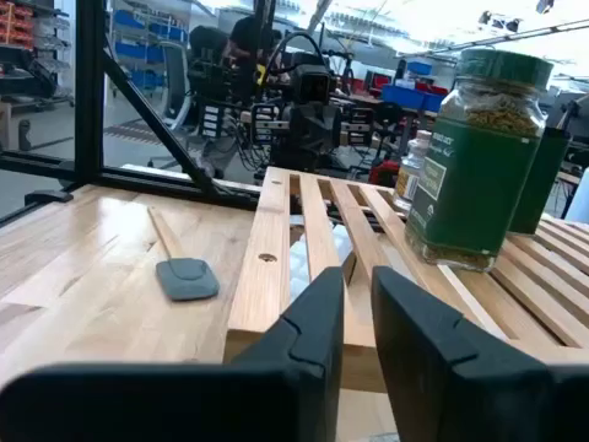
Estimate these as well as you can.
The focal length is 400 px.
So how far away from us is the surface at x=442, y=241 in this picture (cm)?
about 20.4 centimetres
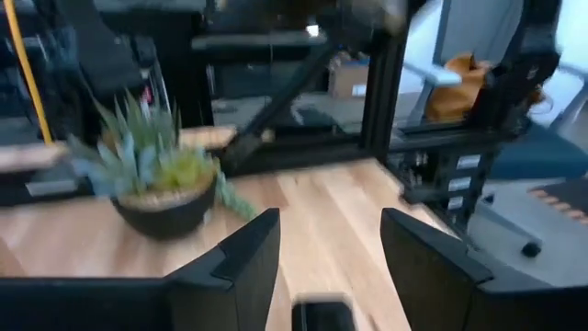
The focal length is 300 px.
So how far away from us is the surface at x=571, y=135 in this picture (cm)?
about 117.8 centimetres
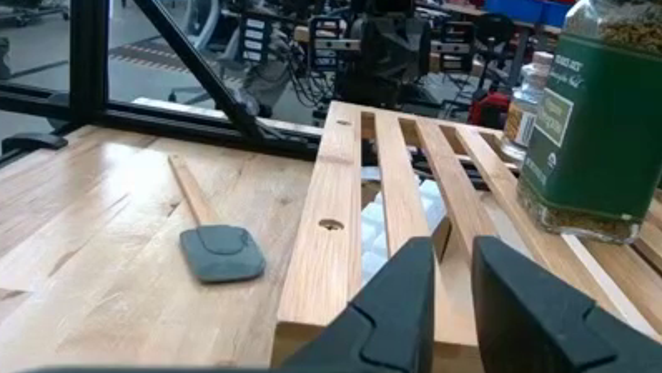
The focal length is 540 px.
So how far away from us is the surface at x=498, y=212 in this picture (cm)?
about 21.4 centimetres
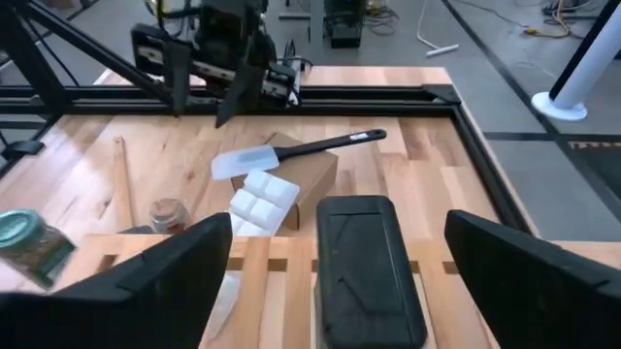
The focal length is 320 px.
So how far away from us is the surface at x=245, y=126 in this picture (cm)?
about 56.3 centimetres
